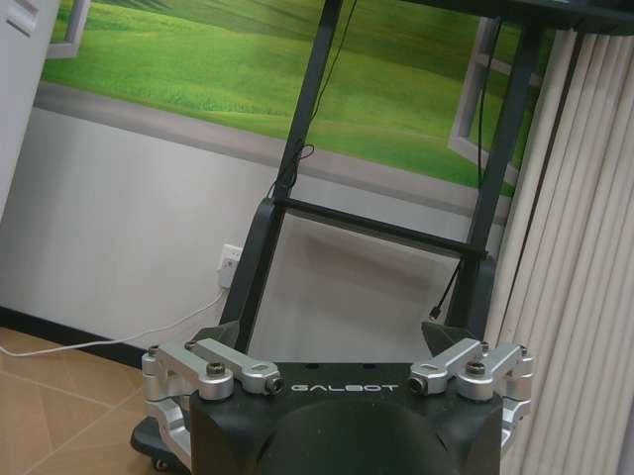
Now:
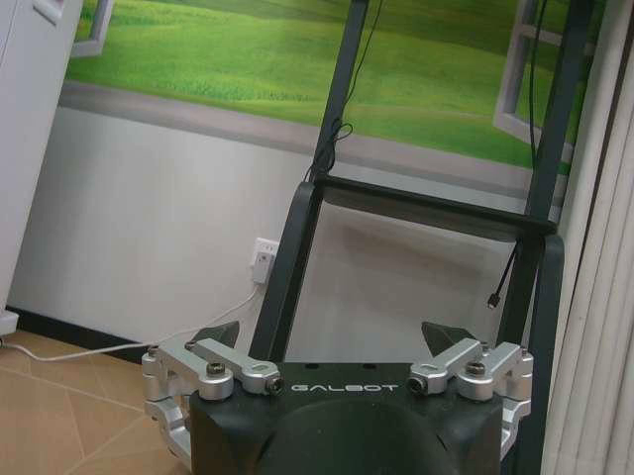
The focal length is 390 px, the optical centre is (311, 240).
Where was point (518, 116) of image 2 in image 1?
[471, 140]
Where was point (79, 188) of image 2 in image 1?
[53, 189]
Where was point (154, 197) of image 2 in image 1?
[126, 201]
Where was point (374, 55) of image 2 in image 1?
[341, 75]
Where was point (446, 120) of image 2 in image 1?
[405, 140]
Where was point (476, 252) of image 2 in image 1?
[427, 265]
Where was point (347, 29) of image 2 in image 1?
[313, 51]
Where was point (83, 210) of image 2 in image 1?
[57, 210]
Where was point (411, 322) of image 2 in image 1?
[365, 327]
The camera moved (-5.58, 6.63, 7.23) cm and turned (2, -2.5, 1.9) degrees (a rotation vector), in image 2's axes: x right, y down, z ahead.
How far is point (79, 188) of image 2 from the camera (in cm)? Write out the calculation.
Same point in image 1: (53, 189)
Lens distortion: small
With the camera's turn undone = (53, 189) rotated by (-2, 2.5, -1.9) degrees = (76, 212)
Parallax in y = 212 − 188 = 24 px
Pixels from centre = 212 − 240 = -28 px
Depth = (focal length × move down − pixels from centre × move ahead) / parallax = (390 × 6.63 − (-28) × 7.23) / 24 = (2585.7 − (-202.44)) / 24 = 2788.14 / 24 = 116.2 cm
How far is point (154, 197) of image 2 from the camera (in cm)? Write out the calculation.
Same point in image 1: (126, 201)
Lens distortion: small
With the camera's turn undone = (126, 201) rotated by (-2, 2.5, -1.9) degrees = (146, 221)
Parallax in y = 221 − 197 = 24 px
Pixels from centre = 221 − 240 = -19 px
Depth = (focal length × move down − pixels from centre × move ahead) / parallax = (390 × 6.63 − (-19) × 7.23) / 24 = (2585.7 − (-137.37)) / 24 = 2723.07 / 24 = 113.5 cm
